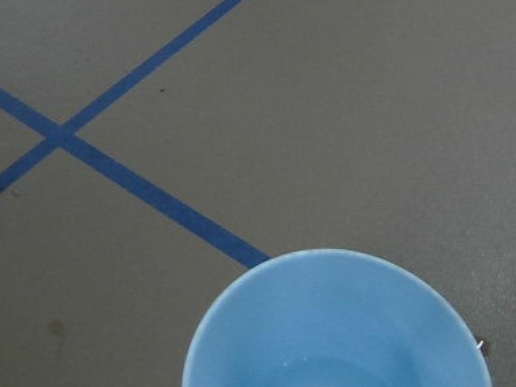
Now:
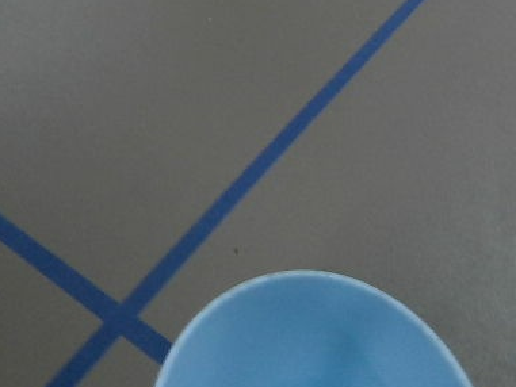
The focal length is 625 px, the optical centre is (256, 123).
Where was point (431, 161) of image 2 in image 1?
[342, 27]
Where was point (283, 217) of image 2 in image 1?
[208, 68]
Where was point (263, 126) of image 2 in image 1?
[200, 5]
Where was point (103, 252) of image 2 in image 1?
[53, 94]
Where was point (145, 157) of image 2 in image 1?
[95, 29]
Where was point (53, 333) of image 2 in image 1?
[6, 149]
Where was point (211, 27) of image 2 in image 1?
out of view
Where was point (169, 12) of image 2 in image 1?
out of view
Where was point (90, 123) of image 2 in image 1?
[50, 5]
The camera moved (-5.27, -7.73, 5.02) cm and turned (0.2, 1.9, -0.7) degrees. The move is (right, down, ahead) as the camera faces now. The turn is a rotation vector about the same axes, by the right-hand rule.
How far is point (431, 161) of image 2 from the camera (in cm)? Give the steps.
Match in image 1: (342, 27)
Lens distortion: small
Corrected for the turn = (342, 27) rotated by (-0.2, -1.9, 0.7) degrees = (322, 31)
Parallax in y = 31 - 161 = -130 px
Pixels from centre = 31 - 123 = -92 px
Depth = (focal length * move down - pixels from centre * move ahead) / parallax = (625 * (-7.73) - (-92) * 5.02) / (-130) = (-4831.25 - (-461.84)) / (-130) = -4369.41 / (-130) = 33.6 cm
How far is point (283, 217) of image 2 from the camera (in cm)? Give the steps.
Match in image 1: (208, 68)
Lens distortion: small
Corrected for the turn = (208, 68) rotated by (-0.2, -1.9, 0.7) degrees = (188, 69)
Parallax in y = 69 - 217 = -148 px
Pixels from centre = 69 - 123 = -54 px
Depth = (focal length * move down - pixels from centre * move ahead) / parallax = (625 * (-7.73) - (-54) * 5.02) / (-148) = (-4831.25 - (-271.08)) / (-148) = -4560.17 / (-148) = 30.8 cm
